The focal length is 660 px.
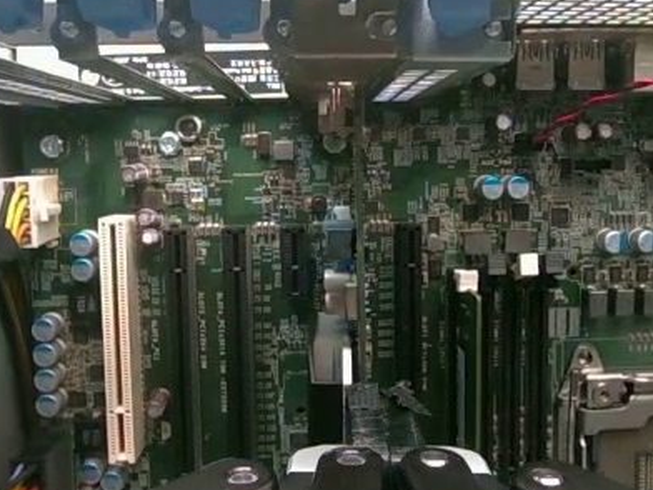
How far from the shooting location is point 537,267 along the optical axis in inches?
8.91

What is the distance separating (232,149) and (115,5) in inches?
4.86

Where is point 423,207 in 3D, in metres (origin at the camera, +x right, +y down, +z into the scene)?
(0.036, -0.014, 0.239)

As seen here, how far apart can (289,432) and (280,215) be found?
81 mm

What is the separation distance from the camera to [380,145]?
23.5 centimetres

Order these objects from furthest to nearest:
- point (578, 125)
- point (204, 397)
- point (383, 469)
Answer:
point (204, 397), point (578, 125), point (383, 469)

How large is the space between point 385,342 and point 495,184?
7.0cm

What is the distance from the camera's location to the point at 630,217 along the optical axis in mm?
240

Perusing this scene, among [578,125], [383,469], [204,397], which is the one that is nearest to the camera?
[383,469]

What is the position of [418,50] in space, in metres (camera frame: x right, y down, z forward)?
(0.018, -0.038, 0.125)

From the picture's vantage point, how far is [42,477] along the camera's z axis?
0.225 metres

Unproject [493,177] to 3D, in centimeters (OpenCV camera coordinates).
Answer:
(6.0, -2.4, 23.4)

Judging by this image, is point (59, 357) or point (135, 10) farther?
point (59, 357)

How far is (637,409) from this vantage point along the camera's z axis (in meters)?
0.245

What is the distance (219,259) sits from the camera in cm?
24.0

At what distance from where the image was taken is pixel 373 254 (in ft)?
0.786

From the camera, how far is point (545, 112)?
0.234 meters

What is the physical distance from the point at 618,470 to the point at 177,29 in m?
0.228

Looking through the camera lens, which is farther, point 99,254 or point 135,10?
point 99,254

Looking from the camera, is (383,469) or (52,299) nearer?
(383,469)

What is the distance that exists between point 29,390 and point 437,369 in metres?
0.147

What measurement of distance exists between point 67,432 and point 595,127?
8.59 inches

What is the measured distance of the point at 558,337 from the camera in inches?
9.68
